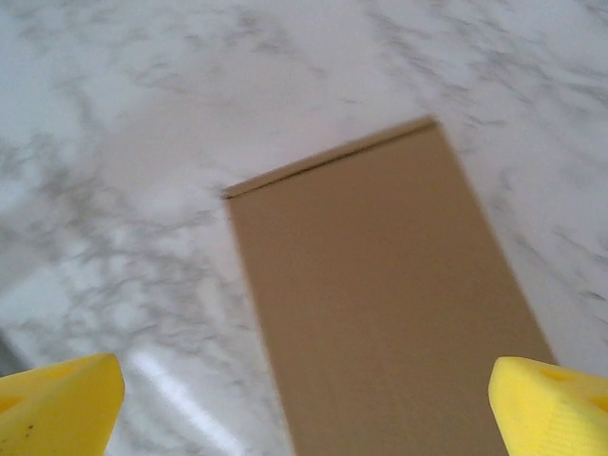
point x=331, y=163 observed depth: 26.0 centimetres
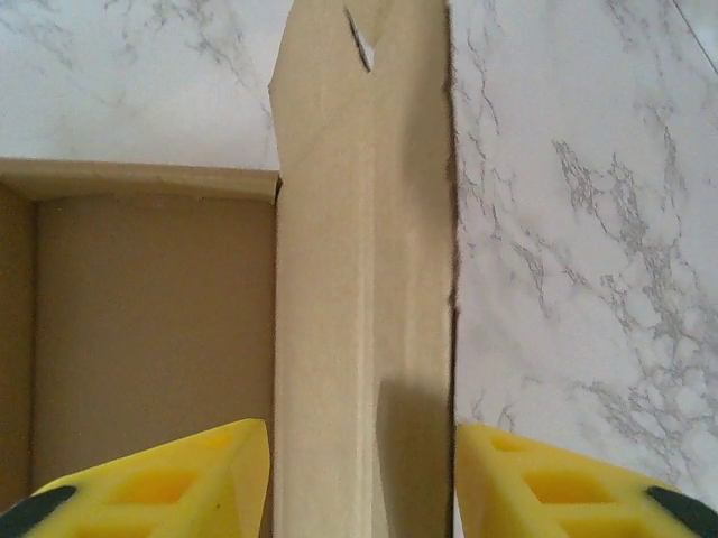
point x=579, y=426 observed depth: 35.8 centimetres
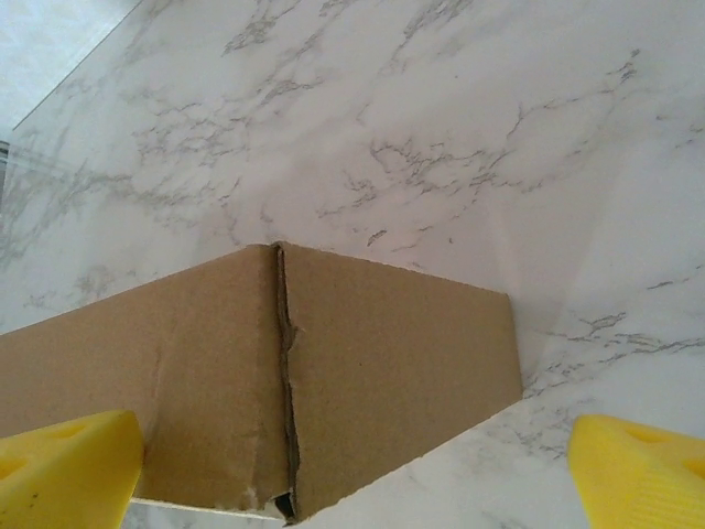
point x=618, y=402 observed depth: 18.1 centimetres
